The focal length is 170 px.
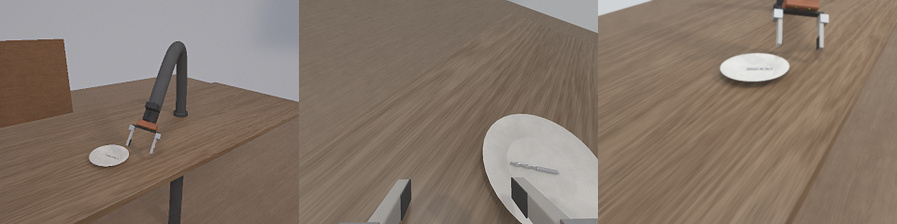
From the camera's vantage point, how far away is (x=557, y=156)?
233mm

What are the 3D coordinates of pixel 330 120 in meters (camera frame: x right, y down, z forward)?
(-0.882, 0.064, 1.269)

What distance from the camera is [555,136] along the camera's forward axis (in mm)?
249

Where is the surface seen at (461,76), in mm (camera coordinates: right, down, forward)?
(25, -66, 323)

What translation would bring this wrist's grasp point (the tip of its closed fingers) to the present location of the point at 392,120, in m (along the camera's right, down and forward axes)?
(-0.090, -0.058, 0.083)

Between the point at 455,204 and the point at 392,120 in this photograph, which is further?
the point at 392,120

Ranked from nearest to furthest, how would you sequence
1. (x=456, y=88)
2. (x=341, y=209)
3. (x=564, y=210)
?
1. (x=341, y=209)
2. (x=564, y=210)
3. (x=456, y=88)

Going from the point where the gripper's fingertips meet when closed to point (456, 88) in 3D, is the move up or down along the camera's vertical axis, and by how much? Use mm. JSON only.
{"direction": "up", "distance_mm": 110}

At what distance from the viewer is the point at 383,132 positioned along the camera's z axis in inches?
8.76

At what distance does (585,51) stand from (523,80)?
0.299 metres

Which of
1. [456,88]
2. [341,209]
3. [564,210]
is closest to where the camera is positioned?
[341,209]

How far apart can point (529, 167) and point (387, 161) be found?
0.174 m

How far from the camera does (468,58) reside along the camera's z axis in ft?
1.203

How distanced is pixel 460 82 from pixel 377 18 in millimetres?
2682

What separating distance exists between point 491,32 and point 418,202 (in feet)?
1.499

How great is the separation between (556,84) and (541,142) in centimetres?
17.6

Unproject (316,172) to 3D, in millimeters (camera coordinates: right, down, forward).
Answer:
(-140, 64, 180)

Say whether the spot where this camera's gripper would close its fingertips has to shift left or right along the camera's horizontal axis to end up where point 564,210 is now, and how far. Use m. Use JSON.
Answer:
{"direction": "right", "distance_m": 0.116}

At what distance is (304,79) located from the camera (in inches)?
58.64

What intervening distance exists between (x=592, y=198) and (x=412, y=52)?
2077mm

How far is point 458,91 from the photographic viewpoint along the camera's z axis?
29.6cm

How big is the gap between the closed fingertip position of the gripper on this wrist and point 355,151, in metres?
0.132

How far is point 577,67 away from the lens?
41.7 centimetres

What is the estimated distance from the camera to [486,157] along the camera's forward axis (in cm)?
20.4

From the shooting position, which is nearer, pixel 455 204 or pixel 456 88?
pixel 455 204

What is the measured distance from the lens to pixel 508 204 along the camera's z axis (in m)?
0.174
